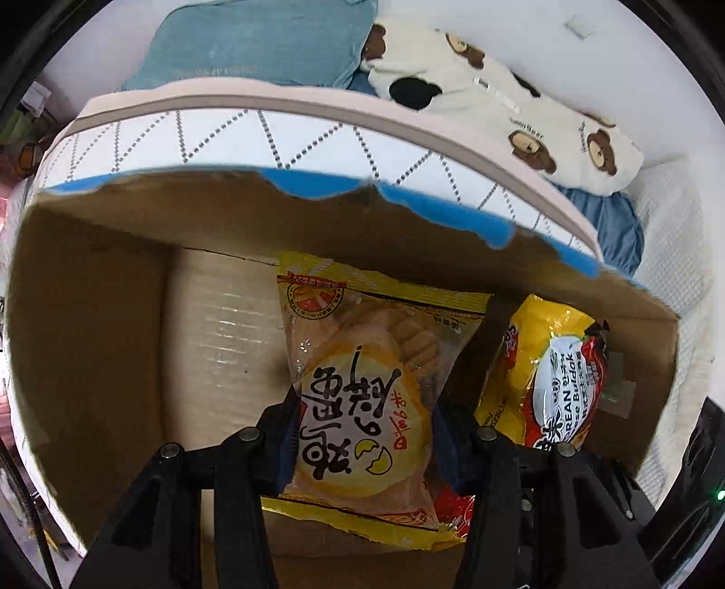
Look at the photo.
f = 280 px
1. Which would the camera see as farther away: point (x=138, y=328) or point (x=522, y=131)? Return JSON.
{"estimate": "point (x=522, y=131)"}
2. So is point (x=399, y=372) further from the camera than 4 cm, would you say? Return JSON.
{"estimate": true}
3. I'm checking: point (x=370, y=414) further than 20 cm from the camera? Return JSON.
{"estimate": false}
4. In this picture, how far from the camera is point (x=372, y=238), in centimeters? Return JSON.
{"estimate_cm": 8.6}
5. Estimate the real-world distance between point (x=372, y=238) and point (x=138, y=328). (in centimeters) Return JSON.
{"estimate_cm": 12.5}
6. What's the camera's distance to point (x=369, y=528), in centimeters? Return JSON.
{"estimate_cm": 8.6}
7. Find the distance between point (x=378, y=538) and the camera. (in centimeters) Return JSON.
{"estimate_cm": 8.7}
